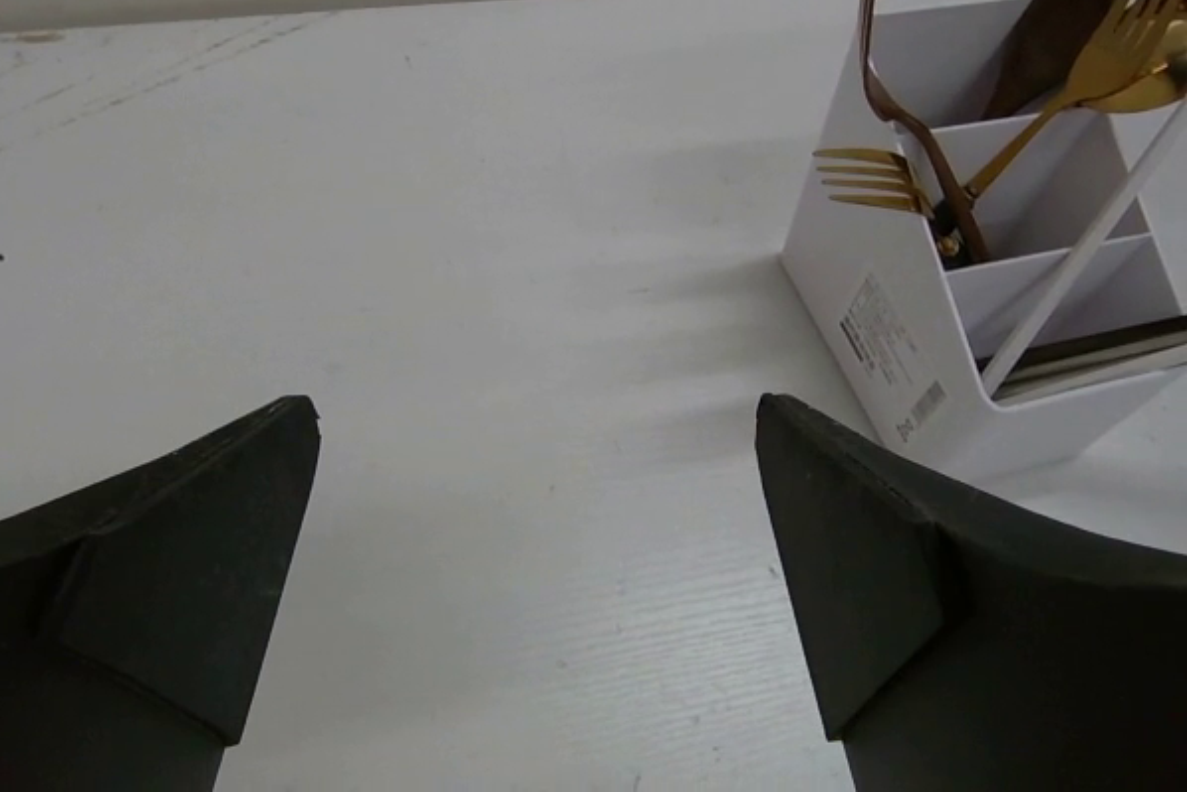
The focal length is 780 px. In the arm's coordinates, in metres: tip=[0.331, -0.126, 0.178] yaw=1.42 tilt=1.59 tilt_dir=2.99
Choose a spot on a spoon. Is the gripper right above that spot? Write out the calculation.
Spoon: pixel (1064, 12)
Spot straight below the gripper: (529, 672)
Error right in the image ~ 0.206 m
Error up in the image ~ 0.203 m
Image right, in the arm's axes = (cos(yaw), sin(yaw)) = (cos(1.42), sin(1.42)) = (0.150, 0.989)
Image up, in the arm's axes = (-sin(yaw), cos(yaw)) = (-0.989, 0.150)
Move = error right * image right + error up * image up = 0.206 * (0.150, 0.989) + 0.203 * (-0.989, 0.150) = (-0.170, 0.234) m
Goal = tip + move = (0.331, -0.126) + (-0.170, 0.234) = (0.161, 0.108) m
Distance to move = sqrt((-0.170)**2 + 0.234**2) = 0.289 m
Lined up (within 0.02 m)? 0.289 >= 0.02, so no
